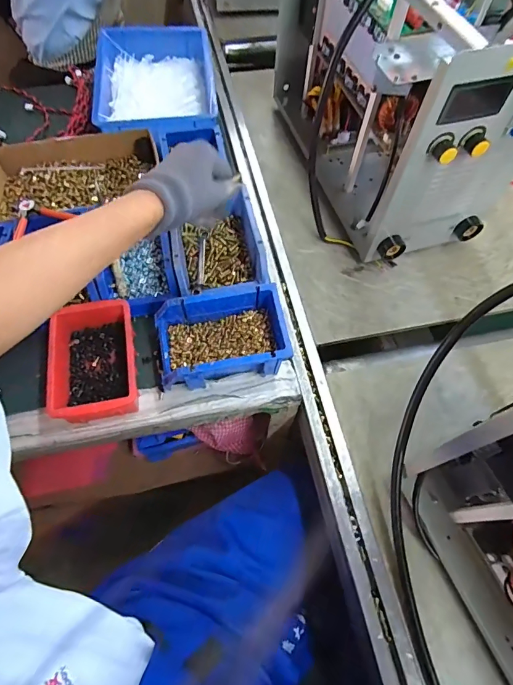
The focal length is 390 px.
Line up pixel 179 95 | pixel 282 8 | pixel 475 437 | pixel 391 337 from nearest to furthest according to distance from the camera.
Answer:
pixel 475 437 < pixel 391 337 < pixel 282 8 < pixel 179 95

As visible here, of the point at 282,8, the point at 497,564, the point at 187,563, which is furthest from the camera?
the point at 282,8

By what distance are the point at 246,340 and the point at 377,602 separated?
0.337 meters

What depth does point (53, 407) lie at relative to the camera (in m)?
0.433

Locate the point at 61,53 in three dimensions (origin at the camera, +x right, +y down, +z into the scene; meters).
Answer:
(-0.488, -0.720, 0.967)

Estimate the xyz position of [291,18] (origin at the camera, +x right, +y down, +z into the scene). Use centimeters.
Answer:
(6.2, -57.4, 68.5)

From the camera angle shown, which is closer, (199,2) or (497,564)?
(497,564)

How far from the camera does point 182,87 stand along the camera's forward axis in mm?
748

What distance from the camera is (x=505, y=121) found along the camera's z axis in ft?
1.456

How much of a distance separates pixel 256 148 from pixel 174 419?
0.565 metres

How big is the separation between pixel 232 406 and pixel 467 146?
0.419 meters

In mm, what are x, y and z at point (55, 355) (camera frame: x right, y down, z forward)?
(-242, 16, 464)

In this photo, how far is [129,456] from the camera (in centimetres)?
85.8

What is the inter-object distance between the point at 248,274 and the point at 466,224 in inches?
13.84

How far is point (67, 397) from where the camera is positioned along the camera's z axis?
0.472 metres

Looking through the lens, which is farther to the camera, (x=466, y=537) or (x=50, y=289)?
(x=466, y=537)

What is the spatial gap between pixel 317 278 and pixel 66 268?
393mm

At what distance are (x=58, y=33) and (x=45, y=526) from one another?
1.138 metres

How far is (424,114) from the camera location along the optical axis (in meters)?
0.409

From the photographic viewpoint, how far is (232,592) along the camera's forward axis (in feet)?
1.582

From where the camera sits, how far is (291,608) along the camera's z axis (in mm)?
527

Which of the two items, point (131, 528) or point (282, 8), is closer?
point (282, 8)

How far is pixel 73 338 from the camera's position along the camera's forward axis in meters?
0.517
